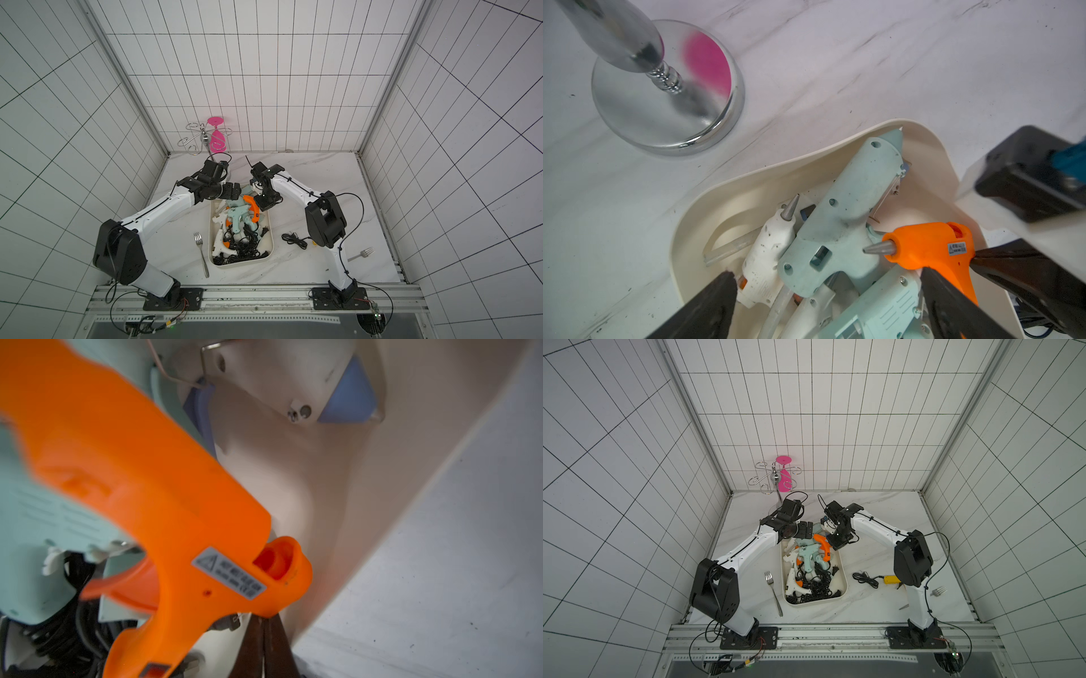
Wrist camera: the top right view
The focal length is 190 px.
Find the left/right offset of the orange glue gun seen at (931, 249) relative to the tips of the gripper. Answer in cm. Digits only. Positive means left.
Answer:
-7.7
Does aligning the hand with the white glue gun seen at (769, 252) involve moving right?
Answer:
No
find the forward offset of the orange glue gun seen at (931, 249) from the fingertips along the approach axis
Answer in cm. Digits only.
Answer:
3.6
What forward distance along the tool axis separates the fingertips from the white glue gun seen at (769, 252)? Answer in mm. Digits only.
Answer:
54
